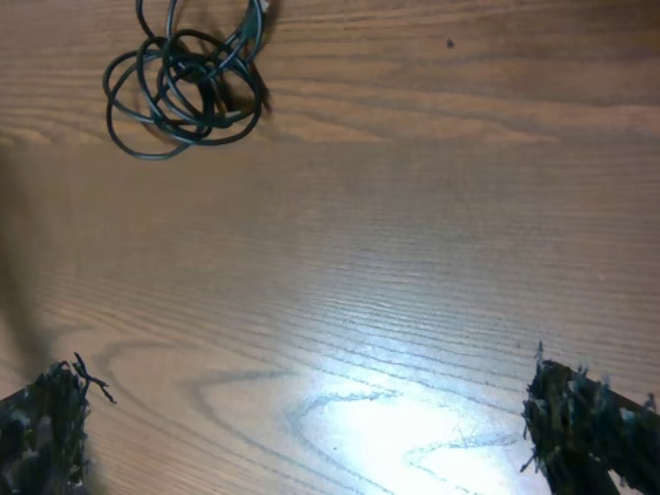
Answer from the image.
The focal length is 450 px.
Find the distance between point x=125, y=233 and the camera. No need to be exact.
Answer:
~40 centimeters
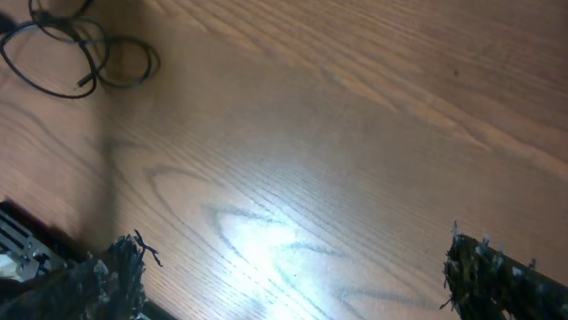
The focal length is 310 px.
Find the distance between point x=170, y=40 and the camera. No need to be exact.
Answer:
~43 centimeters
